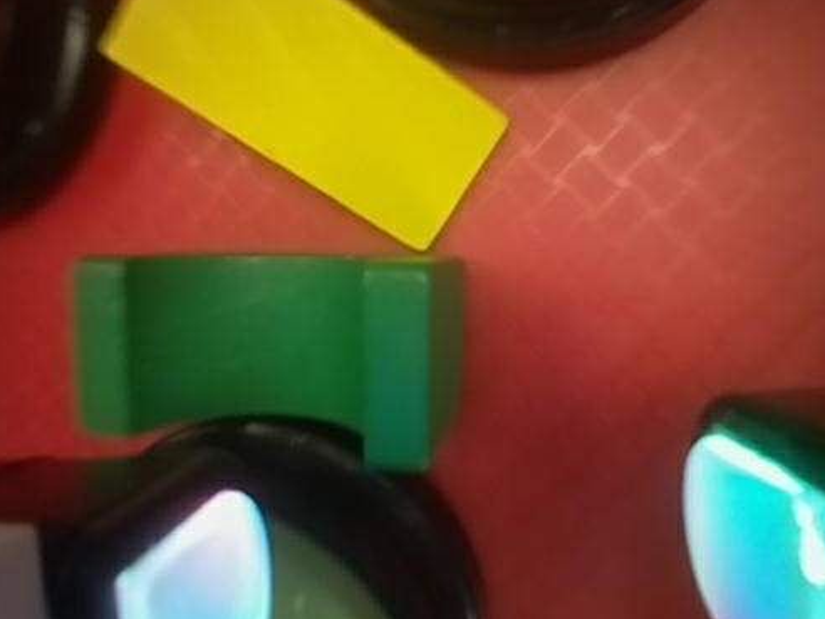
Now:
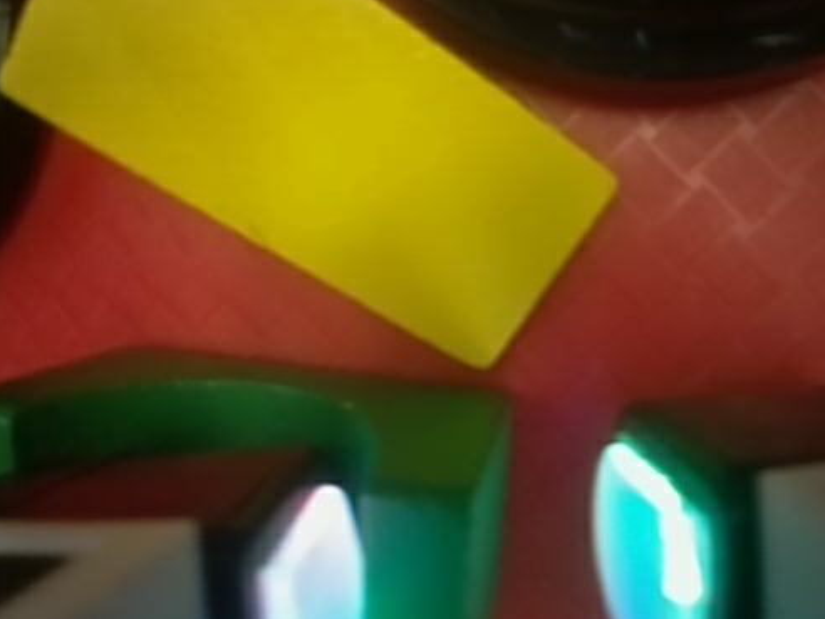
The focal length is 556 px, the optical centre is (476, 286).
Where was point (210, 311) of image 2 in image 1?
[231, 225]
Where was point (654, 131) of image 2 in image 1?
[532, 88]
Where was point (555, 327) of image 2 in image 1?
[472, 222]
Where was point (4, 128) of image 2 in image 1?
[79, 95]
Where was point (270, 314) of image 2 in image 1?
[275, 224]
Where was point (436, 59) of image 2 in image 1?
[388, 41]
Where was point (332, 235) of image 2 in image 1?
[322, 153]
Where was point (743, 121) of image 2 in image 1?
[588, 80]
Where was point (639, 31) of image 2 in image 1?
[508, 20]
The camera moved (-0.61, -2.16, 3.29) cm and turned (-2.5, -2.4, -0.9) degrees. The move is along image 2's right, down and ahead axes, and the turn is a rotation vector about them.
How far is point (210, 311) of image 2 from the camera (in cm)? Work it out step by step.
Match in image 1: (231, 225)
Lens distortion: small
Without the rotation = (231, 225) rotated by (2.5, 2.4, 0.9) degrees = (258, 198)
Shift in y = 198 - 311 = -113 px
Pixels from centre = 198 - 286 = -88 px
Depth = (focal length * move down - pixels from centre * move ahead) / shift = (556 * (-2.16) - (-88) * 3.29) / (-113) = (-1200.96 - (-289.52)) / (-113) = -911.44 / (-113) = 8.1 cm
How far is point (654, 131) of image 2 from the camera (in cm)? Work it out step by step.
Match in image 1: (532, 88)
Lens distortion: small
Without the rotation = (532, 88) rotated by (2.5, 2.4, 0.9) degrees = (560, 60)
Shift in x = 560 - 654 = -94 px
Pixels from centre = 560 - 476 = 84 px
Depth = (focal length * move right - pixels from centre * move ahead) / shift = (556 * (-0.61) - 84 * 3.29) / (-94) = (-339.16 - 276.36) / (-94) = -615.52 / (-94) = 6.5 cm
